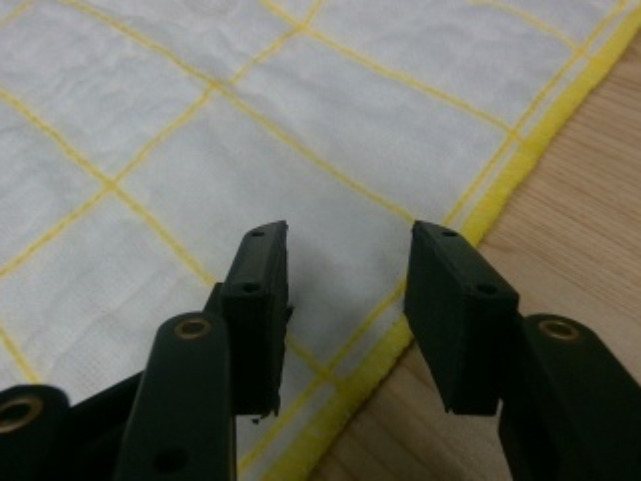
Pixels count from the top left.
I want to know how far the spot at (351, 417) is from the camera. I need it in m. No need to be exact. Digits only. 0.10
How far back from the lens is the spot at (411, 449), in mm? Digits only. 97
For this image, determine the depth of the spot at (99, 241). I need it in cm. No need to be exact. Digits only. 12
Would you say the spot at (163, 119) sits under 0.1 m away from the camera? No.
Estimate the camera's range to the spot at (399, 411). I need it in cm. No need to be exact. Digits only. 10
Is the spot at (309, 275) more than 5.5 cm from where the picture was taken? Yes.
